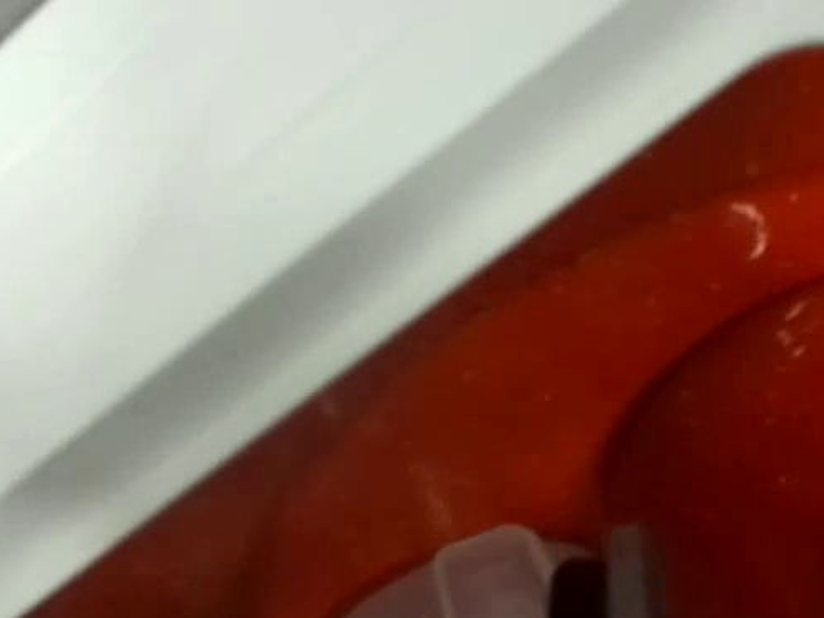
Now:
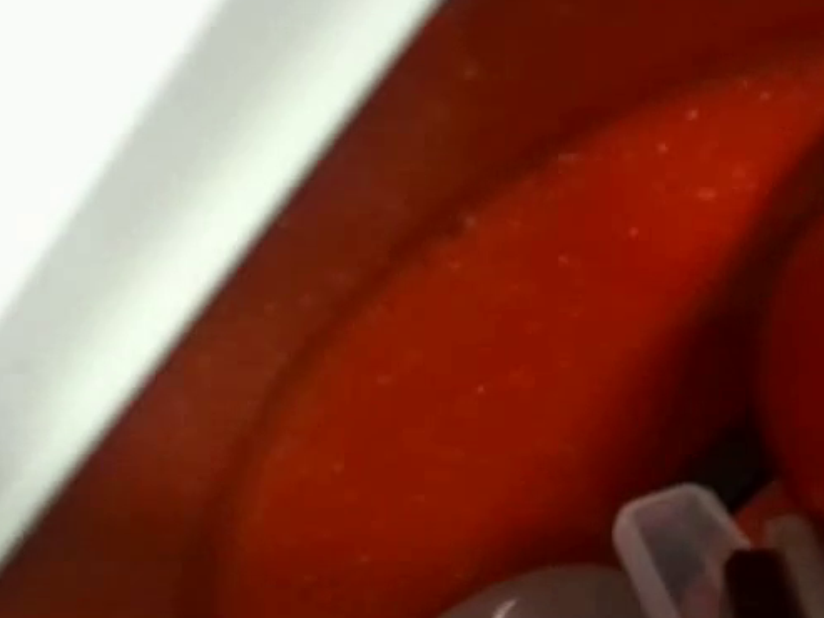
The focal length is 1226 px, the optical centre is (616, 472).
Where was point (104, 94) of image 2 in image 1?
[345, 158]
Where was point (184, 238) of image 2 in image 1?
[382, 288]
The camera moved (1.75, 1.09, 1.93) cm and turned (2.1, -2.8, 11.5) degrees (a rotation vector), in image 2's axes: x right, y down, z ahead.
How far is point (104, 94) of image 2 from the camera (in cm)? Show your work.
In image 1: (345, 158)
Lens distortion: small
Without the rotation = (345, 158) rotated by (-2.1, 2.8, -11.5) degrees = (357, 261)
Parallax in x = 357 - 104 = 253 px
Pixels from centre = 357 - 616 = -259 px
Depth = (focal length * move right - pixels from centre * move ahead) / parallax = (1226 * 1.75 - (-259) * 1.93) / 253 = (2145.5 - (-499.87)) / 253 = 2645.37 / 253 = 10.5 cm
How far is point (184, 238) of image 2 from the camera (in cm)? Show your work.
In image 1: (382, 288)
Lens distortion: small
Without the rotation = (382, 288) rotated by (-2.1, 2.8, -11.5) degrees = (417, 378)
Parallax in x = 417 - 184 = 233 px
Pixels from centre = 417 - 616 = -199 px
Depth = (focal length * move right - pixels from centre * move ahead) / parallax = (1226 * 1.75 - (-199) * 1.93) / 233 = (2145.5 - (-384.07)) / 233 = 2529.57 / 233 = 10.9 cm
